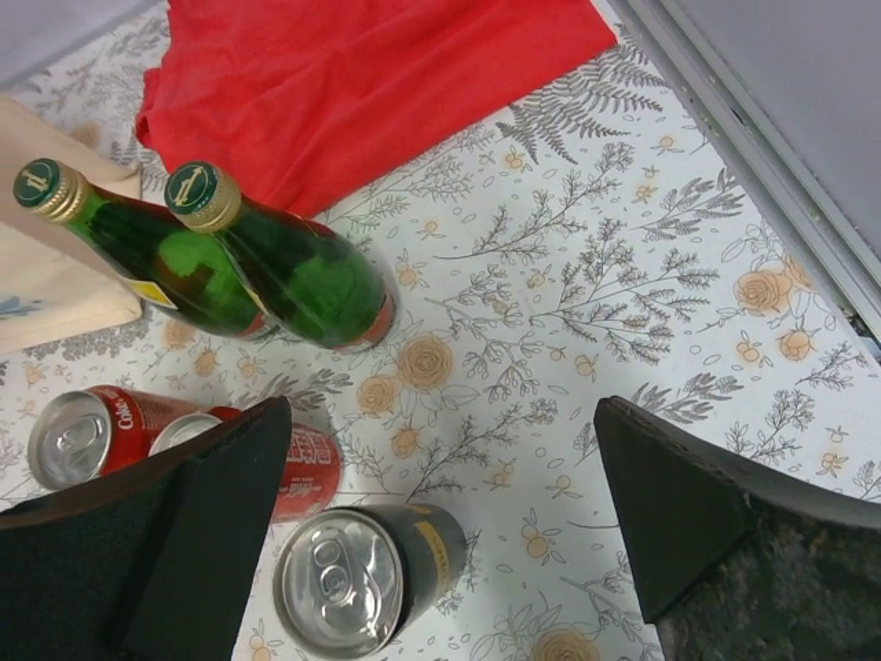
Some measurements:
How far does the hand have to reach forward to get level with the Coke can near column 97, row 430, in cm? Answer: 6.3 centimetres
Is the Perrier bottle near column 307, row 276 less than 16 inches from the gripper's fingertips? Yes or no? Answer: Yes
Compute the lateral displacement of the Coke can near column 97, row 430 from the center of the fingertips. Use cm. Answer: Left: 18.6 centimetres
